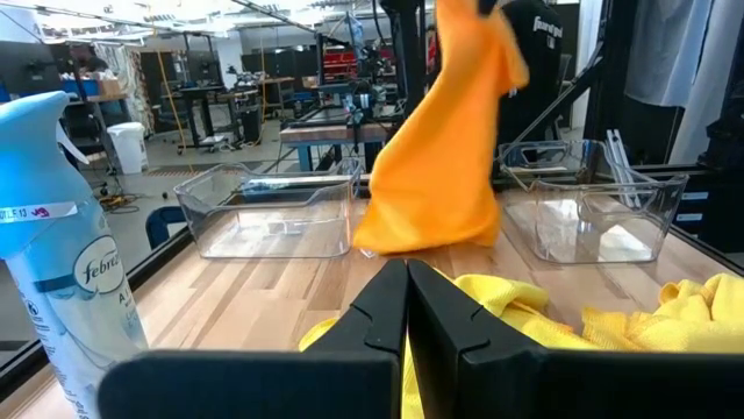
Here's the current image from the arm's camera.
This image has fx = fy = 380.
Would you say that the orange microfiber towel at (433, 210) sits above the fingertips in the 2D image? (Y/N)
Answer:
Y
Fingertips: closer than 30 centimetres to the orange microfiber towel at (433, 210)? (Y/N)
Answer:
N
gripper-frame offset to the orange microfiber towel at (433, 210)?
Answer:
right 6.9 centimetres, down 11.8 centimetres, forward 39.5 centimetres
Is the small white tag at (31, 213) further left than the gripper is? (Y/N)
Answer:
Y
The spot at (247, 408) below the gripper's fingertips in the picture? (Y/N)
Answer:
Y
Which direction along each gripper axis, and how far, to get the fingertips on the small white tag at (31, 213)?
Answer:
left 21.9 centimetres, down 2.2 centimetres, forward 11.6 centimetres
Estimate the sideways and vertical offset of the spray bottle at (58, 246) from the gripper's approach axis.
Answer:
left 21.2 centimetres, down 4.5 centimetres
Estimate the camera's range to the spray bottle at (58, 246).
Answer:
about 23.7 centimetres
